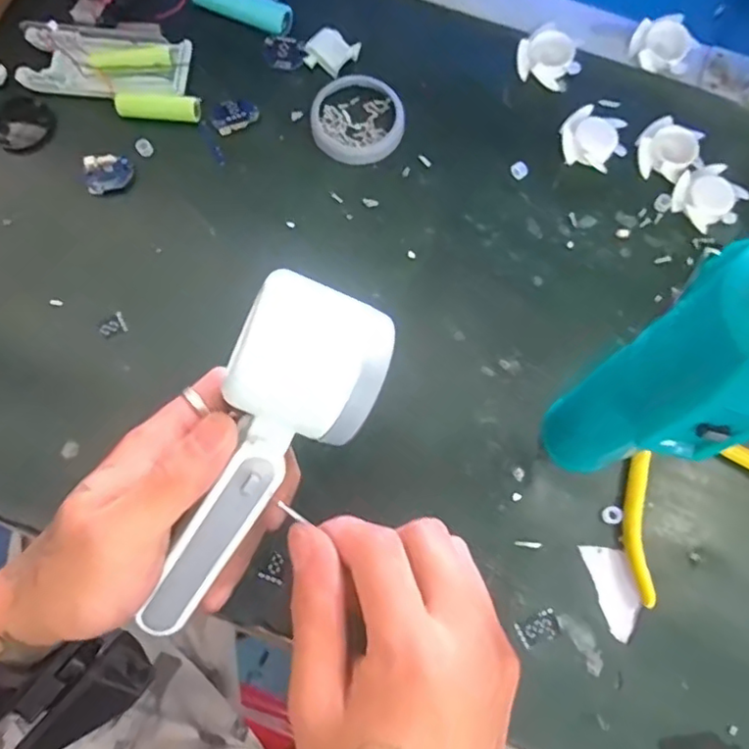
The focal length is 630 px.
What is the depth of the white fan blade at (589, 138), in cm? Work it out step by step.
Edges: (593, 104), (593, 168)
Physical size ≈ 4.0 cm
Apparent size = 168 − 104 = 64 px
Depth = focal length × physical size / apparent size = 630 × 4.0 / 64 = 39.4 cm
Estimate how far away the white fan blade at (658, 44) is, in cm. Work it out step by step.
Edges: (629, 42), (695, 42)
Physical size ≈ 4.3 cm
Apparent size = 695 − 629 = 66 px
Depth = focal length × physical size / apparent size = 630 × 4.3 / 66 = 41.0 cm
